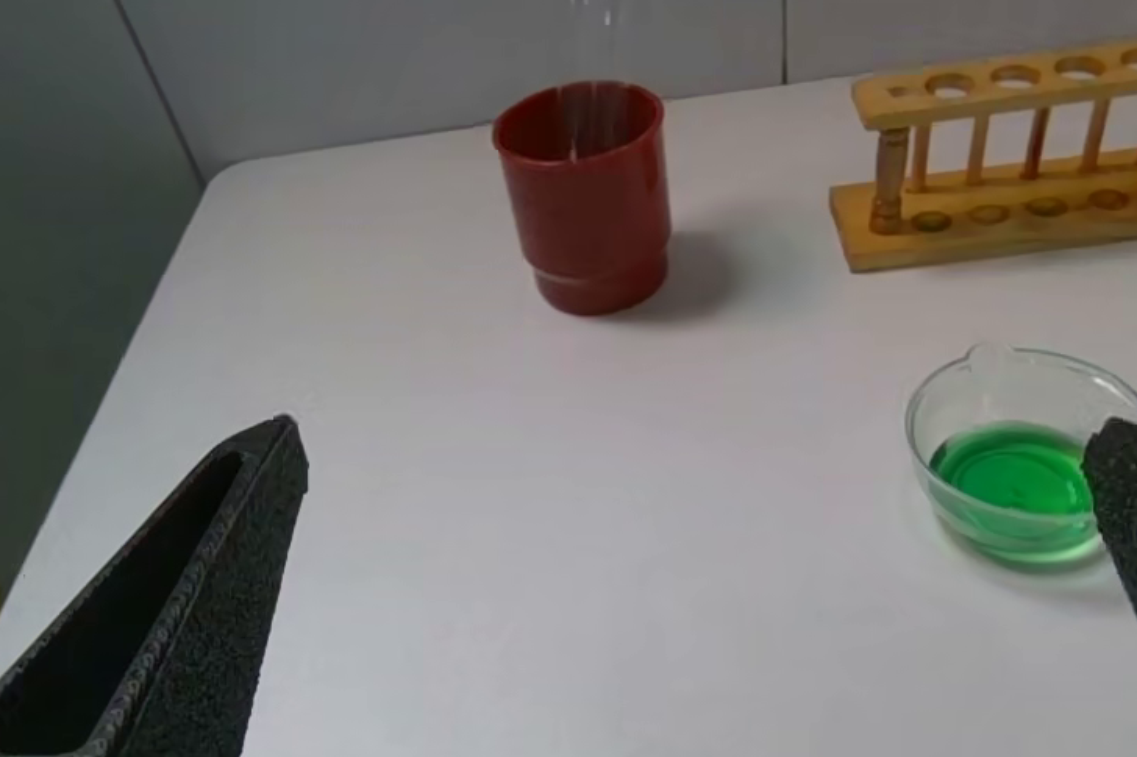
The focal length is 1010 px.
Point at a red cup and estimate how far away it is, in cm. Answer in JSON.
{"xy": [584, 191], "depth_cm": 45.9}
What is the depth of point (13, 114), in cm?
66.9
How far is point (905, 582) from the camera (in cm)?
37.6
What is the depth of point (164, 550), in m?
0.10
